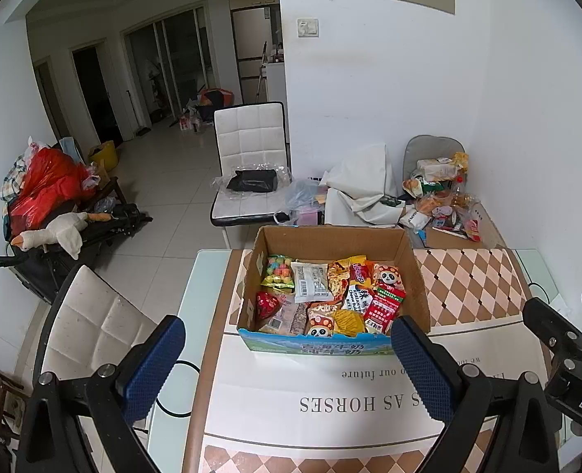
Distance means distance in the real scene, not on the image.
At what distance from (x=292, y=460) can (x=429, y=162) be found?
126.1cm

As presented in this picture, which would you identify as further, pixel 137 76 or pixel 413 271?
pixel 137 76

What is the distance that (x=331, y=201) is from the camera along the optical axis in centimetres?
110.3

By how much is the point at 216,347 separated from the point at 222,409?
0.438 feet

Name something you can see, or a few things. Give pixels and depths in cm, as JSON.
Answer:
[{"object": "white labelled packet", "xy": [312, 282], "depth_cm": 50.4}, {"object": "panda packet", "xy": [388, 282], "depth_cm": 49.9}, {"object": "open cardboard box", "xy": [419, 276], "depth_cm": 44.8}]

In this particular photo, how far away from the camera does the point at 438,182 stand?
1.038m

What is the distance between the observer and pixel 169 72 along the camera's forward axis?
312.6 cm

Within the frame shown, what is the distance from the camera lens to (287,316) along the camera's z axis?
468 millimetres

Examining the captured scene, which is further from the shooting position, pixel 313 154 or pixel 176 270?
pixel 176 270

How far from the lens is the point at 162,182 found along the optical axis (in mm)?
2293

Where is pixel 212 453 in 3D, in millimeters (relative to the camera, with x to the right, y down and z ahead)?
(-143, 396, 318)

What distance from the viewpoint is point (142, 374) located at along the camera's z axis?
6.7 cm

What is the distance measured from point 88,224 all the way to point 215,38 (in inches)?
119.53

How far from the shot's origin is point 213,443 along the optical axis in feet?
1.090

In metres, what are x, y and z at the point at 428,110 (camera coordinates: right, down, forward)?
(0.669, -0.613, 0.985)

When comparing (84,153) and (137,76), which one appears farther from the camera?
(137,76)

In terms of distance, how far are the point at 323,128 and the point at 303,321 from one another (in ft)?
3.142

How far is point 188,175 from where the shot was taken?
91.63 inches
